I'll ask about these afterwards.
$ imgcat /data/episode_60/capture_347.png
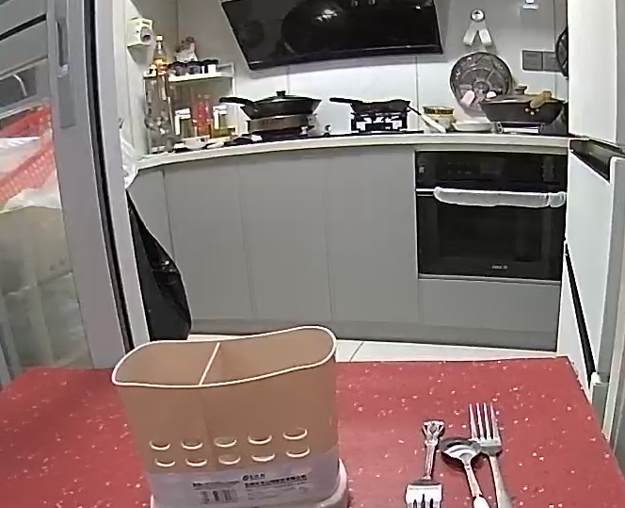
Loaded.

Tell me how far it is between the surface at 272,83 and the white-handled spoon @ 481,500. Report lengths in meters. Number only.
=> 2.49
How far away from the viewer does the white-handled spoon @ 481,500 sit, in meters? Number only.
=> 0.39
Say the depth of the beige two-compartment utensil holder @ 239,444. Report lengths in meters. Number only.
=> 0.38
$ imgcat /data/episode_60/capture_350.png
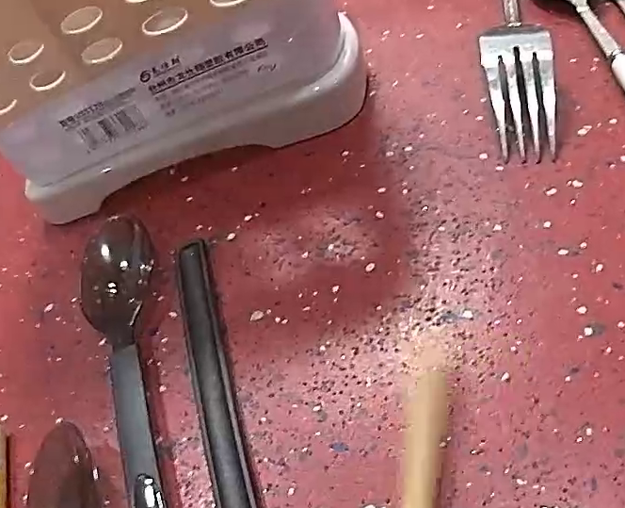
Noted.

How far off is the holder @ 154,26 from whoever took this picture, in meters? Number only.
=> 0.18
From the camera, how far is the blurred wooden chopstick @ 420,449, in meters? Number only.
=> 0.13
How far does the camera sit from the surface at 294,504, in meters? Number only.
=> 0.13
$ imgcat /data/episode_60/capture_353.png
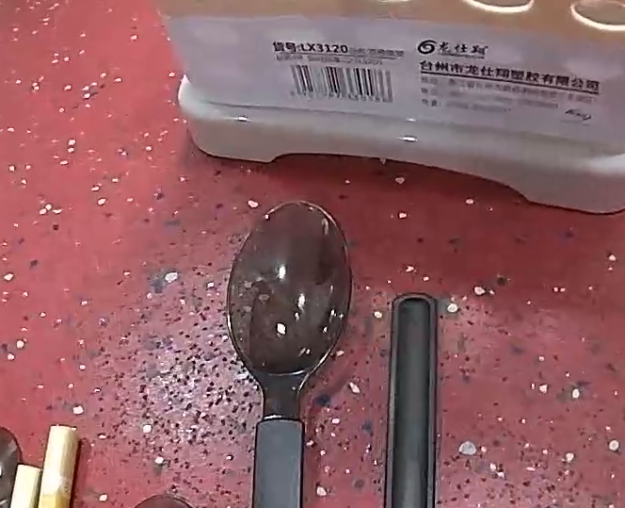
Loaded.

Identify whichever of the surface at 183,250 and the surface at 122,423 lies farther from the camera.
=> surface at 183,250
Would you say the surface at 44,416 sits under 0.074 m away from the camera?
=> no
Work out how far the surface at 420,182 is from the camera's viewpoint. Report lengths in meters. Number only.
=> 0.18
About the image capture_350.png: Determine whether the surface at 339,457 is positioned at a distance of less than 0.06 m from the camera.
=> no
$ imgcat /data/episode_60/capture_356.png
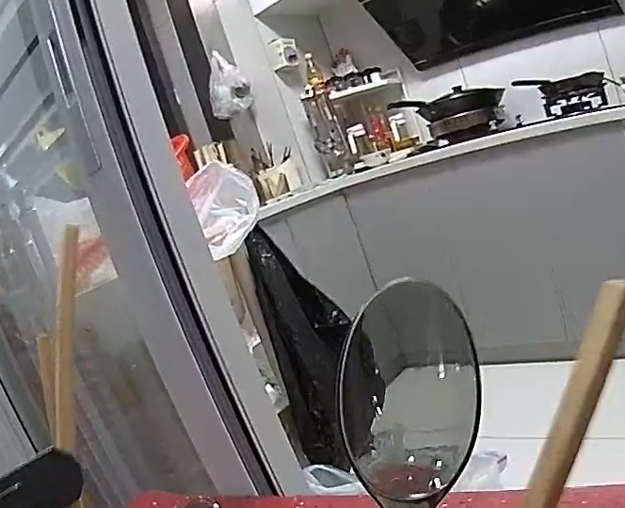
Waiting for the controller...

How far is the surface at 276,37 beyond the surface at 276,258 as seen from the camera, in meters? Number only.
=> 1.46
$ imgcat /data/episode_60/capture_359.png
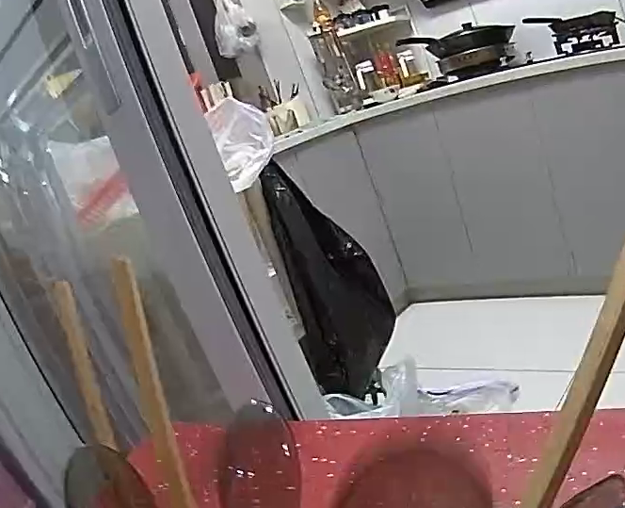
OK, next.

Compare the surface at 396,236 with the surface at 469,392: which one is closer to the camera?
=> surface at 469,392
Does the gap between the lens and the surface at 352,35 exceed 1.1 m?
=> yes
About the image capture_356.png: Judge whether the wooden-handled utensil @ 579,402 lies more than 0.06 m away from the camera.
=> yes
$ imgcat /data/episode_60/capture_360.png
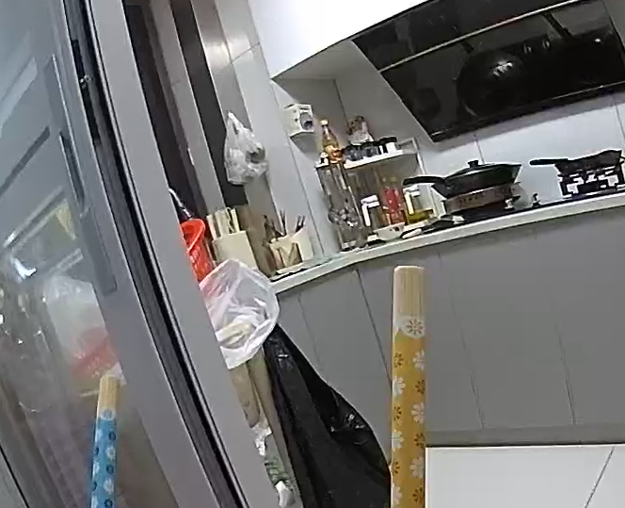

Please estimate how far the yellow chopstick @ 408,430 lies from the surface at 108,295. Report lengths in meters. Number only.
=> 0.41
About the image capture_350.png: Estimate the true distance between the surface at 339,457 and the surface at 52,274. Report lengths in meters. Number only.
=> 0.16
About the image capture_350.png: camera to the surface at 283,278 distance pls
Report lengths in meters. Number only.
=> 0.18
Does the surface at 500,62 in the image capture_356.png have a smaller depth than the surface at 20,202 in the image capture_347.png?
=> no
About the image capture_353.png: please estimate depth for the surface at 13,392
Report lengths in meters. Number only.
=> 0.16
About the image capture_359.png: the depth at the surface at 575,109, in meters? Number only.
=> 1.59
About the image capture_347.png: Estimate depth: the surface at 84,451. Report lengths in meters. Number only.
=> 0.55
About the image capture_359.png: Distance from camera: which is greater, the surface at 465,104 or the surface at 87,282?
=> surface at 465,104
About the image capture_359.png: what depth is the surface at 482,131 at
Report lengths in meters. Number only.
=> 1.82
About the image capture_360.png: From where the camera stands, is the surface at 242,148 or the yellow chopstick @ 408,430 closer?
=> yellow chopstick @ 408,430
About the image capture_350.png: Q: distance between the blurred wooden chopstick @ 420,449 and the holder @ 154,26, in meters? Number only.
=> 0.16
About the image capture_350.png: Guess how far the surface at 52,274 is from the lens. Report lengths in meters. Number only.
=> 0.23
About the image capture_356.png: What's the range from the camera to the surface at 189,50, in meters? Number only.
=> 2.46
